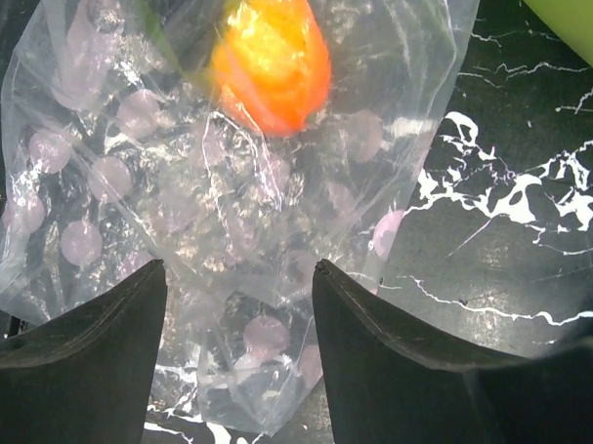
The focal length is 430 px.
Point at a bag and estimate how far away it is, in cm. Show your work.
Location: (146, 184)
Edge pixels: (2, 94), (402, 215)
Span in pixels = sqrt((402 - 2)^2 + (215 - 94)^2) = 418 px
Actual span ≈ 25.7 cm
Distance = focal length * actual span / span in pixels = 430 * 25.7 / 418 = 26.4 cm
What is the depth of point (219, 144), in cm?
25.0
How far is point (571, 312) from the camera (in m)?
0.226
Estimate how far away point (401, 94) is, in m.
0.244
